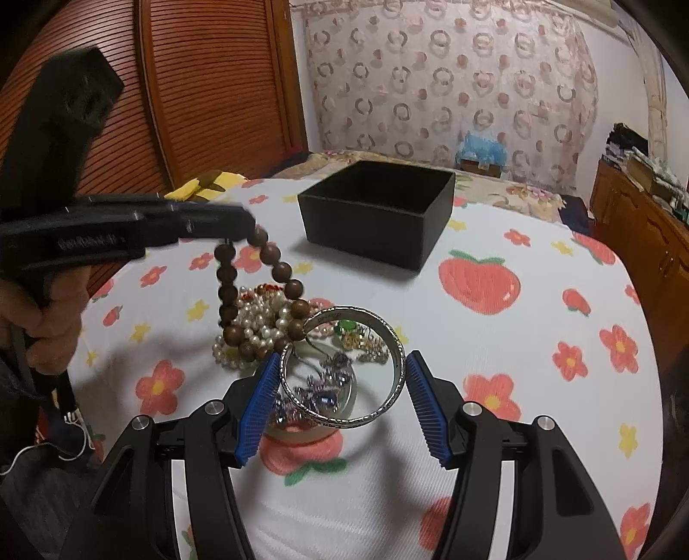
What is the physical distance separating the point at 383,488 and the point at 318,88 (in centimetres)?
250.1

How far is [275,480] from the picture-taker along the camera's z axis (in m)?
0.118

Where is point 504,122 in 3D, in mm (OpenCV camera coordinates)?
(1173, -1220, 1377)

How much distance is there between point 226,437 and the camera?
2.56 inches

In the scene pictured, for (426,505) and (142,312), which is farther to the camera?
(142,312)

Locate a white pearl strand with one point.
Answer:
(258, 321)

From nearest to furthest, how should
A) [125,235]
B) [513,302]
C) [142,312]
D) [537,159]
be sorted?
[125,235] < [513,302] < [142,312] < [537,159]

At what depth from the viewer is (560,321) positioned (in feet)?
0.549

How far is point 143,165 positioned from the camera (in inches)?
25.75

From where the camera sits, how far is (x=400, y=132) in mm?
1812

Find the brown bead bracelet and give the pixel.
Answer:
(241,297)

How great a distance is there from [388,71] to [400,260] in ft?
6.845

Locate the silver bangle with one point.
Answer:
(379, 409)

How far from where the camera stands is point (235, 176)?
72.7 cm

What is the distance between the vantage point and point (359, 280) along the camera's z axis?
0.231 meters

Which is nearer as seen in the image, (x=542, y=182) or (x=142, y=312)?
(x=142, y=312)

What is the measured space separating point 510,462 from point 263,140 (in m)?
1.382

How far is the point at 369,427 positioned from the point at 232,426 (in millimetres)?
92

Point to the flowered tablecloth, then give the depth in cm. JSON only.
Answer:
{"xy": [538, 327], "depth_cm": 16.8}

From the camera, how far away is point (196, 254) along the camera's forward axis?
30.2 cm

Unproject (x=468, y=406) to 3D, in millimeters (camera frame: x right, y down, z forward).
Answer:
(41, 38, 74)
